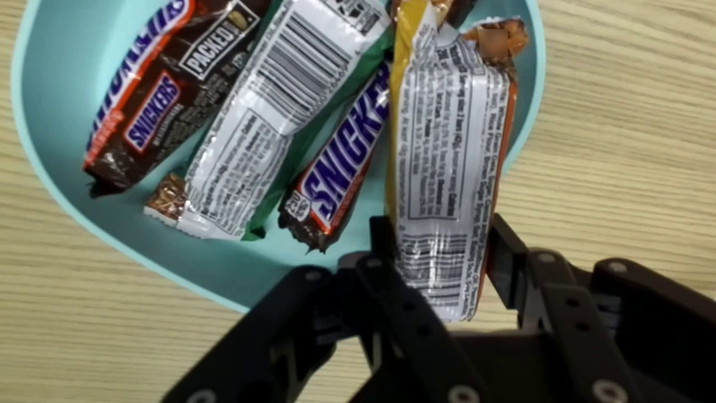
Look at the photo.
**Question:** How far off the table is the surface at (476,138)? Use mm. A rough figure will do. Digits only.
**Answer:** 71

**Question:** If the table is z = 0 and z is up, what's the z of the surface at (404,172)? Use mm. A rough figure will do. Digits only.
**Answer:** 66

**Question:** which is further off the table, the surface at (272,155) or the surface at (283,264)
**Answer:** surface at (272,155)

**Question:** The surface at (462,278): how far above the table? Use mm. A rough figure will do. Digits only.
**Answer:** 62

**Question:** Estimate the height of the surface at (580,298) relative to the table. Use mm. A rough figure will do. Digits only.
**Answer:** 114

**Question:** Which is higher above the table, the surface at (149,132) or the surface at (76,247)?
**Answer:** surface at (149,132)

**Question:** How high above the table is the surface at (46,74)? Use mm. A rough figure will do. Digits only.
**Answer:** 22

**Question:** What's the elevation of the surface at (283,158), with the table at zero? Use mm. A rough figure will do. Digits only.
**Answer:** 33

